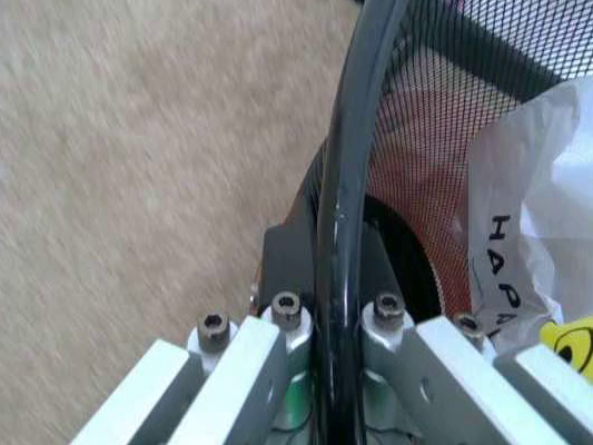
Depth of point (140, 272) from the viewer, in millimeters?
341 mm
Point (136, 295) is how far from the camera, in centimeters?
33.7 cm
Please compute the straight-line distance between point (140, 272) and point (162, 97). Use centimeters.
13.7 cm
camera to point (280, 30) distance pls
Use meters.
0.419 m
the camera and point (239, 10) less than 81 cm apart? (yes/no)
yes
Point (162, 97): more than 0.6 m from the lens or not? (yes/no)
no
